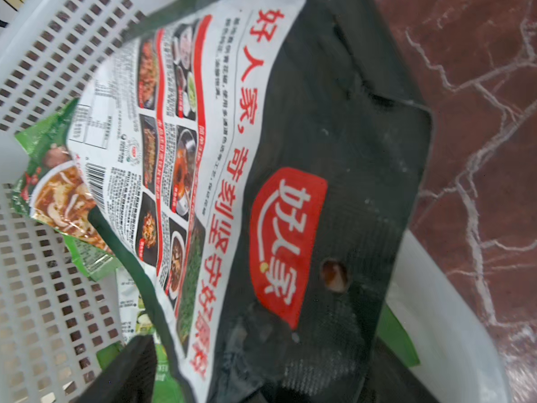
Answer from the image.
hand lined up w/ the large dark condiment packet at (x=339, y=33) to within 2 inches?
no
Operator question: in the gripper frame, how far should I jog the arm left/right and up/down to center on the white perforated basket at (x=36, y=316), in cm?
Shift 17.0 centimetres to the left and 10.8 centimetres down.
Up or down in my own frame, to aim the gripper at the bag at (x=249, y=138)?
In the gripper's own frame, the vertical direction toward the bag at (x=249, y=138) is up.
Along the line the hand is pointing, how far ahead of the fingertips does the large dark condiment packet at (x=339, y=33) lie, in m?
0.034 metres or so.
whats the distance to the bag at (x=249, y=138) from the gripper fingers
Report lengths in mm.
It's 65 millimetres.
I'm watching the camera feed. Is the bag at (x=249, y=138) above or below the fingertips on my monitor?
The bag at (x=249, y=138) appears above the fingertips in the shot.
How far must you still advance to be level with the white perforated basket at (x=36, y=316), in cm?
Roughly 10.3 centimetres.
